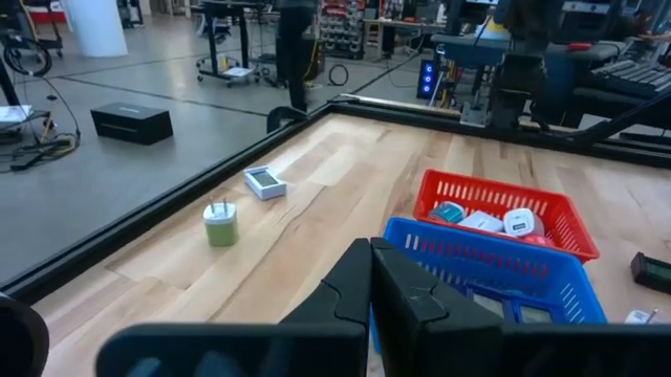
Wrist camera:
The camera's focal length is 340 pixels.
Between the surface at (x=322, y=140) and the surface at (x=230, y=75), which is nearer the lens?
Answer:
The surface at (x=322, y=140).
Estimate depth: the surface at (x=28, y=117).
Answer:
Approximately 258.3 cm.
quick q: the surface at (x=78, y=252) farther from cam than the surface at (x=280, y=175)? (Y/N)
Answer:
N.
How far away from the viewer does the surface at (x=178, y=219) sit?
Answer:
Approximately 38.2 cm.
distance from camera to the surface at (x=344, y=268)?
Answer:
Approximately 8.0 cm.
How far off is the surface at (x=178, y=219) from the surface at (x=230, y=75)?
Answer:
Approximately 423.2 cm.
